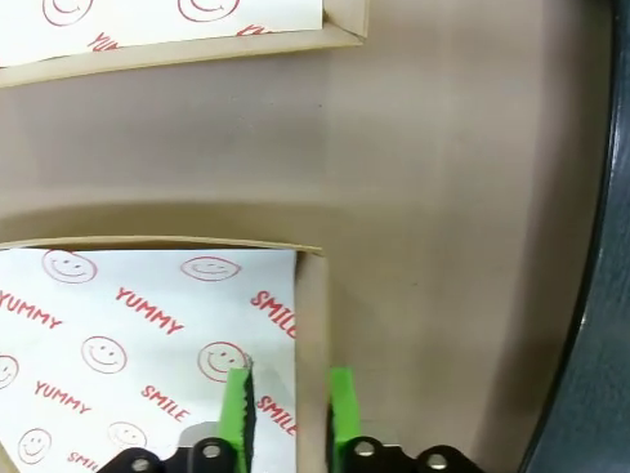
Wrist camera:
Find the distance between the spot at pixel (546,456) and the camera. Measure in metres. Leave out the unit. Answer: 0.167
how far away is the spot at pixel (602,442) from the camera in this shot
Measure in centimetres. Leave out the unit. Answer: 16.6
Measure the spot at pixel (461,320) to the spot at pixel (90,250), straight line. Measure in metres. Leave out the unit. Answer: 0.119
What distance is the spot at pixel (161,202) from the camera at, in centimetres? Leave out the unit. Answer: 13.8
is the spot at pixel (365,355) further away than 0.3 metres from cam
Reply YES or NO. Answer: NO
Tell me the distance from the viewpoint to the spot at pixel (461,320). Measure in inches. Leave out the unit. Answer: 5.9
